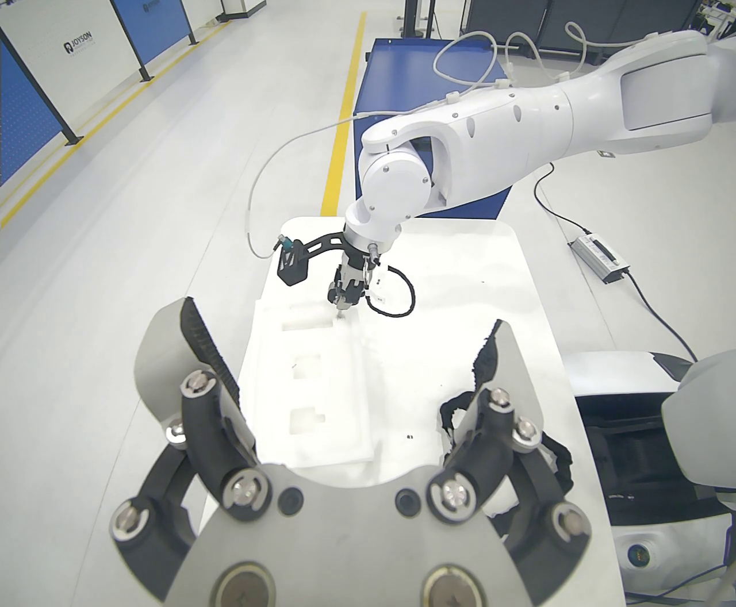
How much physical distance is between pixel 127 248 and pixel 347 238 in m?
1.78

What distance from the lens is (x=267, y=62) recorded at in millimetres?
3112

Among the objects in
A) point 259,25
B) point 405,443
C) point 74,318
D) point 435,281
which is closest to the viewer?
point 405,443

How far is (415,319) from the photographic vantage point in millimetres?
558

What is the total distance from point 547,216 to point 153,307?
7.262 ft

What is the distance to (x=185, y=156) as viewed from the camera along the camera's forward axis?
206.1 centimetres

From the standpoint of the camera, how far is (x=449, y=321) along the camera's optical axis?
0.55m

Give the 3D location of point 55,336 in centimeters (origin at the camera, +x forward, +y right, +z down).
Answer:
(125.4, -145.9, 13.9)

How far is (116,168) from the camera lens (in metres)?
2.04

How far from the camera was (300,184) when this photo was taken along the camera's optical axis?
1804 mm

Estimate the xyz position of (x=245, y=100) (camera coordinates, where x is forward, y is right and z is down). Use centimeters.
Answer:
(255.5, -102.4, -199.8)

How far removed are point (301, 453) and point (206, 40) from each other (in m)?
6.02

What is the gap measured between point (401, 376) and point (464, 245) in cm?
37.3

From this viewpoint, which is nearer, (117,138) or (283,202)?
(283,202)

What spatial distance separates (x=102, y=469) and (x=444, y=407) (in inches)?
49.47

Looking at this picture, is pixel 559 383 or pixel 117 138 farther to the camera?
pixel 117 138

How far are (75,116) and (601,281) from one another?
4.46 meters

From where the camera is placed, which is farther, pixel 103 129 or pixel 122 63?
pixel 122 63

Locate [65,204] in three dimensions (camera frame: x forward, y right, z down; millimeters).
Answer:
(1837, -2074, -754)

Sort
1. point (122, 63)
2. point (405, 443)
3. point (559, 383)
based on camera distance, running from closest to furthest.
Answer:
point (405, 443), point (559, 383), point (122, 63)

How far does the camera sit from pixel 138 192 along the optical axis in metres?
1.84

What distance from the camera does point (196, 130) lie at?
229.7cm

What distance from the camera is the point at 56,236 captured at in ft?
5.42
